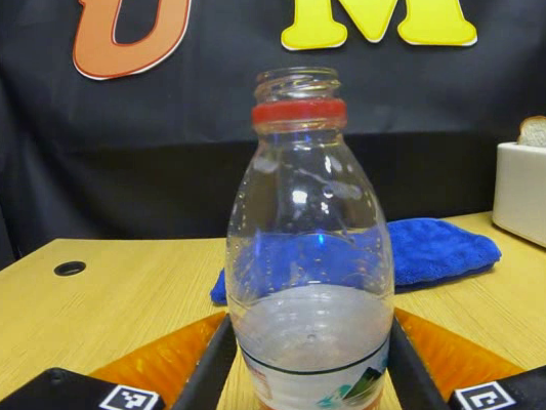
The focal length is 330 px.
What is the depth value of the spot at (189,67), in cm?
47.7 cm
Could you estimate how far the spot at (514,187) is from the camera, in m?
0.390 m
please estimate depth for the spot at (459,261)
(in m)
0.315 m
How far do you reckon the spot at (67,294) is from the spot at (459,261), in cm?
47.8 cm
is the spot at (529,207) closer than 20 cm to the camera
No
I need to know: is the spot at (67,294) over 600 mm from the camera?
No
